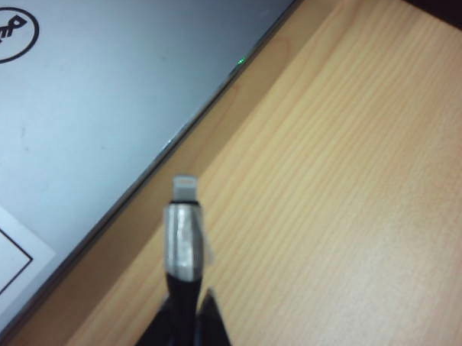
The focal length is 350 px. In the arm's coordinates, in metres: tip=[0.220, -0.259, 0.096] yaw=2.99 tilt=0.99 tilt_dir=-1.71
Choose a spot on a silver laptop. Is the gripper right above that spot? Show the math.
Silver laptop: pixel (96, 70)
Spot straight below the gripper: (190, 302)
Offset right in the picture ≈ -0.060 m
Offset up in the picture ≈ 0.115 m
Picture right, in the arm's axes = (cos(yaw), sin(yaw)) = (cos(2.99), sin(2.99)) = (-0.989, 0.151)
Picture up, in the arm's axes = (-sin(yaw), cos(yaw)) = (-0.151, -0.989)
Move = offset right * picture right + offset up * picture up = -0.060 * (-0.989, 0.151) + 0.115 * (-0.151, -0.989) = (0.042, -0.123) m
Target = tip + move = (0.220, -0.259) + (0.042, -0.123) = (0.262, -0.382) m
Distance to move = sqrt(0.042^2 + (-0.123)^2) = 0.130 m
Lined up (within 0.02 m)? 0.130 >= 0.02, so no
